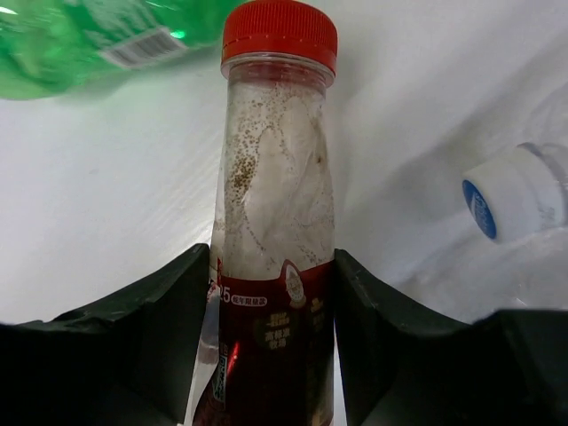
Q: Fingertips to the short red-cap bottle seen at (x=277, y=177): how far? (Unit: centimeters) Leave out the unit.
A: 4.6
